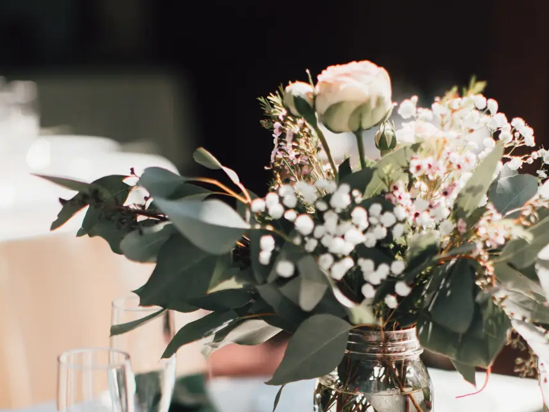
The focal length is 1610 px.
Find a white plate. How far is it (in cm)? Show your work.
Location: (446, 403)
Edge pixels: (254, 407), (540, 401)
Size in the image = sqrt((540 - 254)^2 + (407 - 401)^2) = 286 px
Actual size: about 28.1 cm
Depth = focal length * actual size / size in the image = 1610 * 28.1 / 286 = 158.2 cm
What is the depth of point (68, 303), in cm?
209.1
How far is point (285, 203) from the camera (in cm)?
109.6
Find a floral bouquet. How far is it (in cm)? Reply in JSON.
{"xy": [372, 239], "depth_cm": 109.7}
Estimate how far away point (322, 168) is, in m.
1.18
